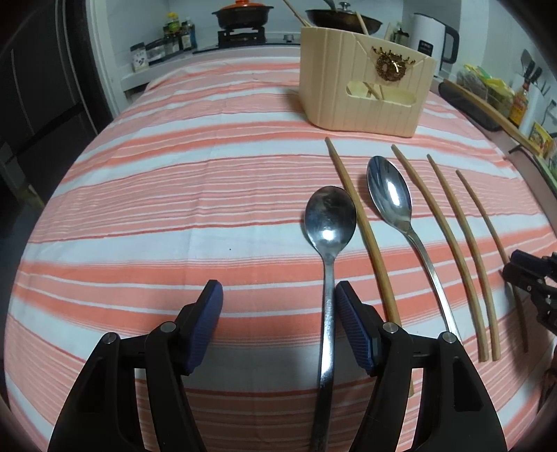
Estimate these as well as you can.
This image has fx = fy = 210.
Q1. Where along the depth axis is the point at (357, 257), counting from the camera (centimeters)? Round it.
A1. It's about 13 cm away.

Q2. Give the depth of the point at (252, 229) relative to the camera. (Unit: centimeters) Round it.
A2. I'd say 15 cm.

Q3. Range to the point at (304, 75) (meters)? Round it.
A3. It's roughly 0.23 m from the lens.

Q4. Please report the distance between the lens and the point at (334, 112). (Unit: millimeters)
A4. Estimated at 211 mm.

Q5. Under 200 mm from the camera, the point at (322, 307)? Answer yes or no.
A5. yes

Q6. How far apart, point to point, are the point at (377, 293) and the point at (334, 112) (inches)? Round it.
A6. My estimate is 8 in.

